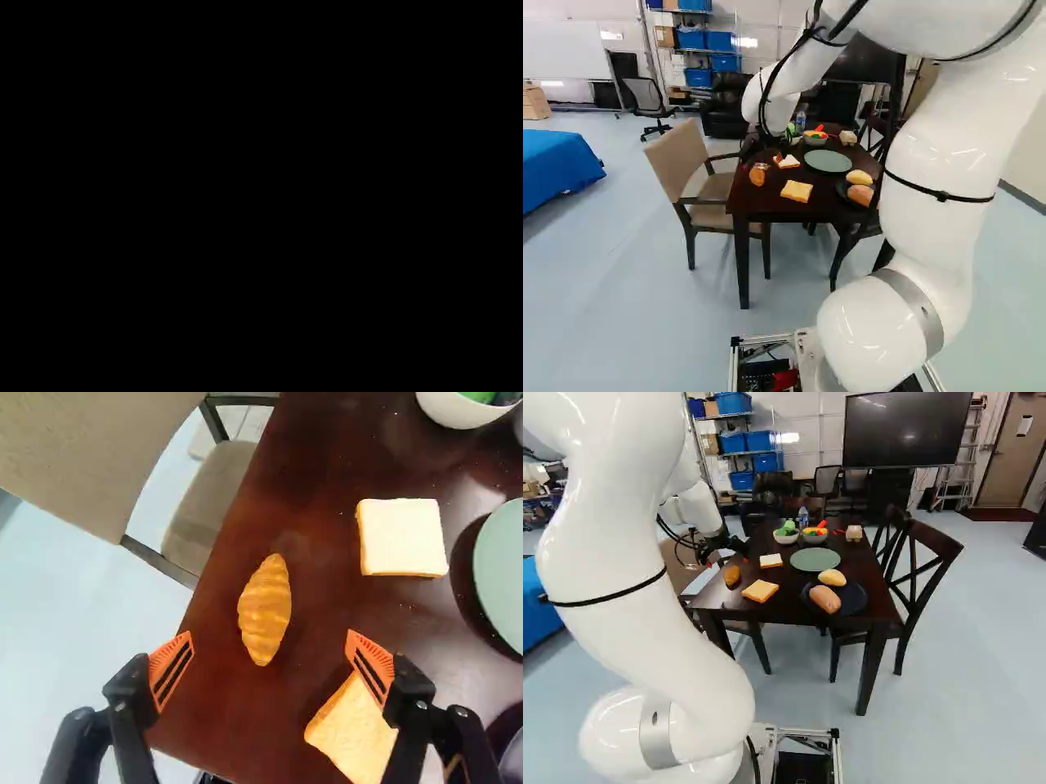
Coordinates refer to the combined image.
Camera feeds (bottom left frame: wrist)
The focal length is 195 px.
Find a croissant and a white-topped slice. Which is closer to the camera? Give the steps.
Croissant: pixel (266, 609), depth ≈ 22.8 cm
White-topped slice: pixel (400, 538), depth ≈ 26.9 cm
Comparison: 22.8 < 26.9
Closer to the camera: croissant
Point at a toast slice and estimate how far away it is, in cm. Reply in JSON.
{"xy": [359, 730], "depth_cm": 23.2}
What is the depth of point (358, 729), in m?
0.232
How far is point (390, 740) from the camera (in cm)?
23.0
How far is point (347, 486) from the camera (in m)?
0.302
